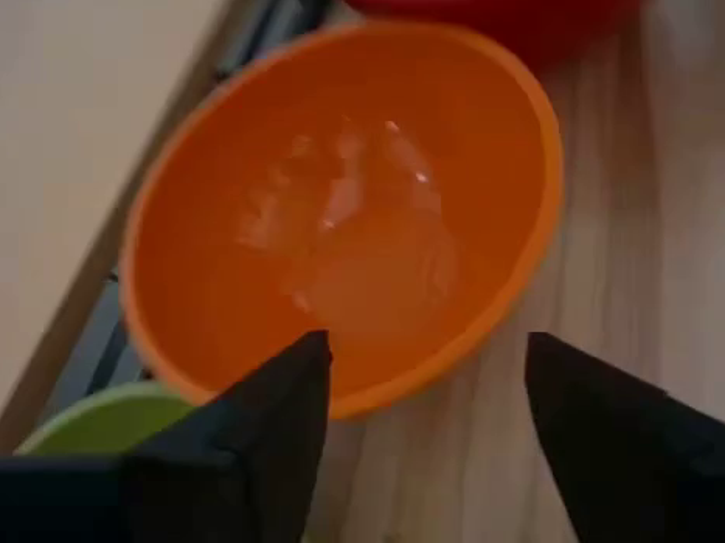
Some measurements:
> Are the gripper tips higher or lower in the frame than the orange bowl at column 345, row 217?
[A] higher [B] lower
B
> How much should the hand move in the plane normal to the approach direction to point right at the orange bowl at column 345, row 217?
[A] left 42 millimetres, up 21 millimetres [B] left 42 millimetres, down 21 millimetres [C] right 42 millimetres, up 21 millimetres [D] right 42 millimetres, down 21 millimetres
B
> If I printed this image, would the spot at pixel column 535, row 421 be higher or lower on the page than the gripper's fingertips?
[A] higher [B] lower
B
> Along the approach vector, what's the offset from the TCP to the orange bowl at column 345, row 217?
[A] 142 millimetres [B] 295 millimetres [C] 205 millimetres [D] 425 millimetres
C
